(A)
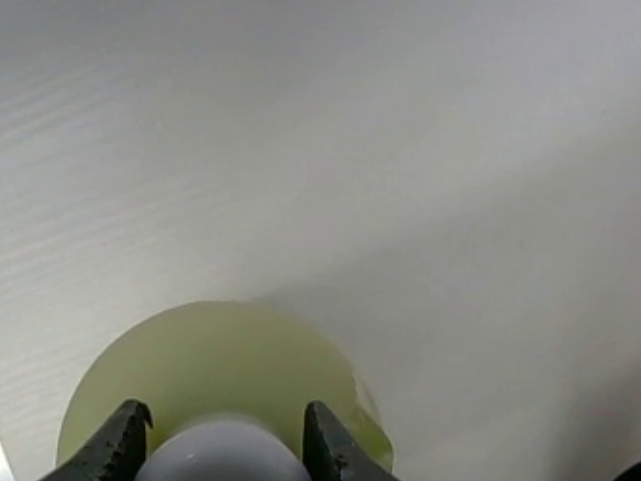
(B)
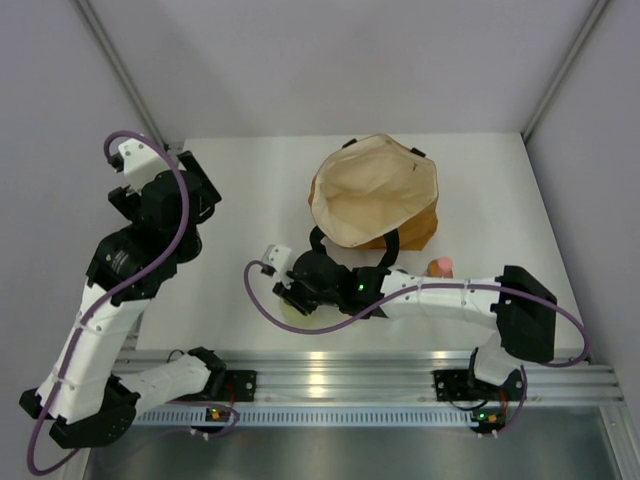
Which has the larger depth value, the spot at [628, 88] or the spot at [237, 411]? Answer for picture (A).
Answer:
spot at [628, 88]
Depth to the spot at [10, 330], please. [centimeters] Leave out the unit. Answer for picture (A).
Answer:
27
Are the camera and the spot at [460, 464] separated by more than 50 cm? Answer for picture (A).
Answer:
no
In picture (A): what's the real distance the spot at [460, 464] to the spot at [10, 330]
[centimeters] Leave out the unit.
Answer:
18
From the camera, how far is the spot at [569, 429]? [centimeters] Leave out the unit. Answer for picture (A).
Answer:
30
